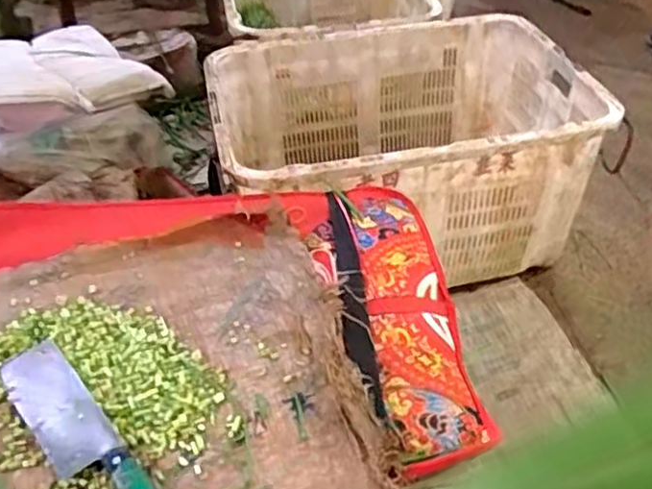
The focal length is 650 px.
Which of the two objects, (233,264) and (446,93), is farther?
(446,93)

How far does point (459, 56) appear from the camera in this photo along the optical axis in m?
1.468

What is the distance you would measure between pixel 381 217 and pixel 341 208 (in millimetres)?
60

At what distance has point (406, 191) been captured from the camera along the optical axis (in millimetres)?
1090

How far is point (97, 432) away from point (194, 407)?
9.6 cm

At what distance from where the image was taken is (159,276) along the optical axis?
0.835 meters

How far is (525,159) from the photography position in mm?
1092

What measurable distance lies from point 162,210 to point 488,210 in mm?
568

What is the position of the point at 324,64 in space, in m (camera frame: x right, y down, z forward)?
(-0.004, -0.385, 1.410)

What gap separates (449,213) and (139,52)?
1.231m

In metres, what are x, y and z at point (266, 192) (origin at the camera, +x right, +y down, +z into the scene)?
(-0.090, -0.078, 0.992)

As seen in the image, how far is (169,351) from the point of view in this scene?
732 millimetres

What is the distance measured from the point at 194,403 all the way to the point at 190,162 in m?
1.066

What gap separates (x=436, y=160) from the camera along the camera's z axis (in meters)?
1.050

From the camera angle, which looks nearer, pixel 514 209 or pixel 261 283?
pixel 261 283

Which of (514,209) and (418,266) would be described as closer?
(418,266)

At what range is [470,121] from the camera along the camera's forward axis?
1529 millimetres

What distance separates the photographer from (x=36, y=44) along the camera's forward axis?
1.655 metres

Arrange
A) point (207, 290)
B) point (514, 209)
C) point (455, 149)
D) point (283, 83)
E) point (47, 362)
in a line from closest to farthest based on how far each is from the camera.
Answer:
1. point (47, 362)
2. point (207, 290)
3. point (455, 149)
4. point (514, 209)
5. point (283, 83)

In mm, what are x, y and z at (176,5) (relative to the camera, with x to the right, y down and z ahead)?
(-565, -904, 2505)

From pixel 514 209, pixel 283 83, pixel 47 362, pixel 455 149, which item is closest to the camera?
pixel 47 362

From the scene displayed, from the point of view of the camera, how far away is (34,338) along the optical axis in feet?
2.488

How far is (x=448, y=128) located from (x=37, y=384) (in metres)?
1.115
